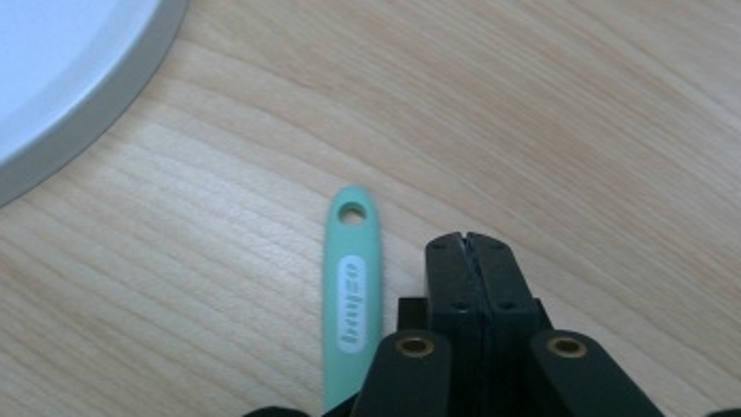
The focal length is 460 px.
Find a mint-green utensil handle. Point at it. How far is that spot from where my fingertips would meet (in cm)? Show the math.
Where the fingertips would meet: pixel (461, 269), depth ≈ 11.2 cm
Mint-green utensil handle: pixel (352, 279), depth ≈ 11.9 cm
Ahead = object depth − fingertip depth = 11.9 − 11.2 = 0.7 cm
Right of the fingertips ≈ -2.7 cm
Down from the fingertips ≈ 0.3 cm
Distance = √(ahead² + right² + down²) = √(0.7² + (-2.7)² + 0.3²) = 2.8 cm
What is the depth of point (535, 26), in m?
0.162
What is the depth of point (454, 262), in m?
0.094
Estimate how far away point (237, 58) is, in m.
0.145
